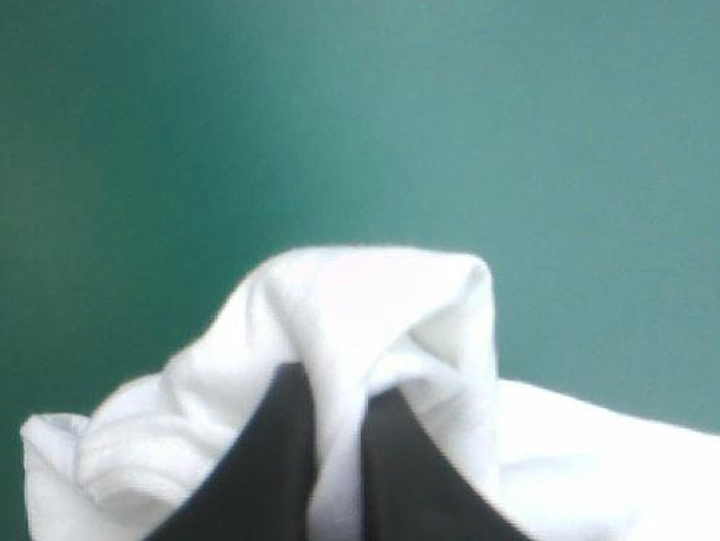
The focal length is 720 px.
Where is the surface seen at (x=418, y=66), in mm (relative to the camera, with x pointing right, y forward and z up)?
(18, 221, 63)

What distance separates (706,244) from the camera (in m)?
0.201

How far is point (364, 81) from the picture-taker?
0.730 feet

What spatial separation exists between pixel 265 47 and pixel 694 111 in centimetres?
13.0

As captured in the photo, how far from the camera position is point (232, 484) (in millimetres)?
81

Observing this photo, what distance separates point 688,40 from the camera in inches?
8.32

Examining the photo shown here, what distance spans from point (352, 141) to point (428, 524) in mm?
159

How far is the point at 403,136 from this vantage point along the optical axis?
0.217m

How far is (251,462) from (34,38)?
209 millimetres

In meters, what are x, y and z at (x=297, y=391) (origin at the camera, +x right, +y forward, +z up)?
(-0.009, 0.105, -0.017)

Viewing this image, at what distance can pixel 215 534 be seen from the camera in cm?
7.2

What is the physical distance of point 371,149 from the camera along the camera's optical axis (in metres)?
0.218

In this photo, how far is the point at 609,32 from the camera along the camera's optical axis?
0.215 m

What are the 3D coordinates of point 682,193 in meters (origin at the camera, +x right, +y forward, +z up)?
(0.089, 0.204, 0.021)

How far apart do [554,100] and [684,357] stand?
3.14 inches

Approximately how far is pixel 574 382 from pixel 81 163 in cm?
16.4

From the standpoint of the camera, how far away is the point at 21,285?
22.5cm

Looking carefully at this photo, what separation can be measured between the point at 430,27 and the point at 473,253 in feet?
0.241
